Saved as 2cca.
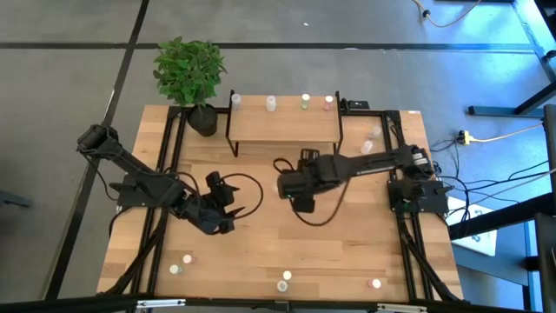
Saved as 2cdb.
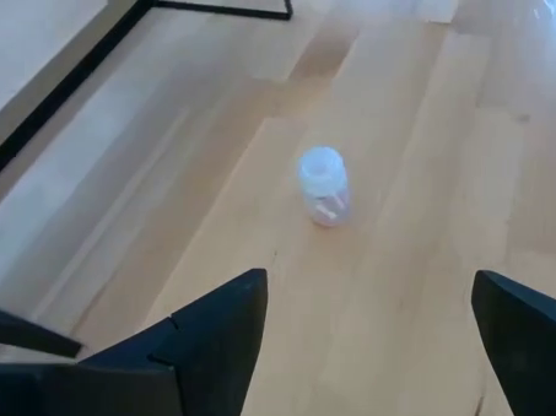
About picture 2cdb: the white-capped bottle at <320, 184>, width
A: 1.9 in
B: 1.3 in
B
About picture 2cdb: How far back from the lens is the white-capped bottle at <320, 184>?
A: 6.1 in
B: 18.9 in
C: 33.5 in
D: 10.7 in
D
